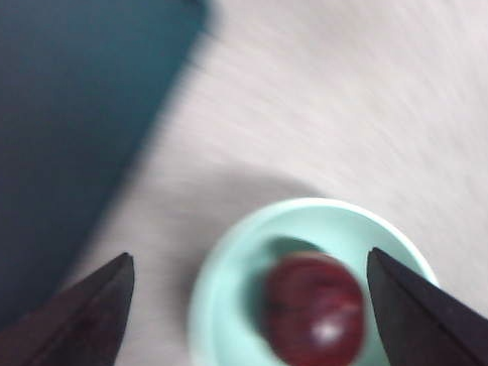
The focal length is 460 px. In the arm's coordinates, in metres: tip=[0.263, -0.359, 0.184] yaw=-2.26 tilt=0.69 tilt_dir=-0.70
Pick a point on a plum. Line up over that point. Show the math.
Plum: pixel (314, 312)
Spot straight below the gripper: (254, 290)
Error right in the picture ≈ 0.027 m
Error up in the picture ≈ -0.013 m
Picture right, in the arm's axes = (cos(yaw), sin(yaw)) = (cos(-2.26), sin(-2.26)) = (-0.636, -0.772)
Picture up, in the arm's axes = (-sin(yaw), cos(yaw)) = (0.772, -0.636)
Move = error right × picture right + error up × picture up = 0.027 × (-0.636, -0.772) + (-0.013) × (0.772, -0.636) = (-0.027, -0.013) m
Goal = tip + move = (0.263, -0.359) + (-0.027, -0.013) = (0.236, -0.372) m
Distance to move = √((-0.027)² + (-0.013)²) = 0.030 m
Lined up before the move (within 0.02 m)? 0.030 ≥ 0.02, so no
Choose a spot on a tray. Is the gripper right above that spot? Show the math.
Tray: pixel (43, 113)
Spot straight below the gripper: (254, 290)
Error right in the picture ≈ -0.132 m
Error up in the picture ≈ 0.108 m
Picture right, in the arm's axes = (cos(yaw), sin(yaw)) = (cos(-2.26), sin(-2.26)) = (-0.636, -0.772)
Picture up, in the arm's axes = (-sin(yaw), cos(yaw)) = (0.772, -0.636)
Move = error right × picture right + error up × picture up = -0.132 × (-0.636, -0.772) + 0.108 × (0.772, -0.636) = (0.167, 0.033) m
Goal = tip + move = (0.263, -0.359) + (0.167, 0.033) = (0.430, -0.326) m
Distance to move = √(0.167² + 0.033²) = 0.170 m
Lined up (within 0.02 m)? 0.170 ≥ 0.02, so no
